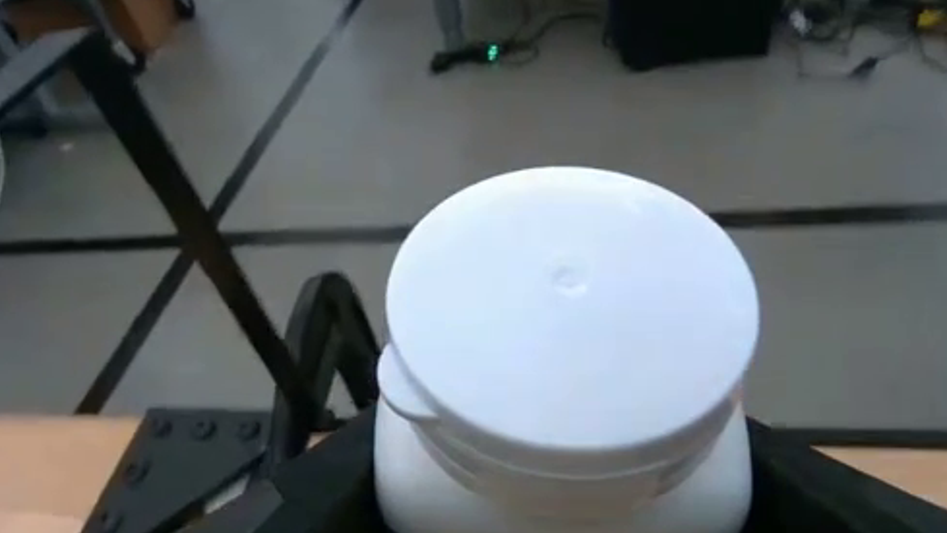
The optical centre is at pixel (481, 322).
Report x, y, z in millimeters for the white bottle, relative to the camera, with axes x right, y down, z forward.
(8, 13, 60)
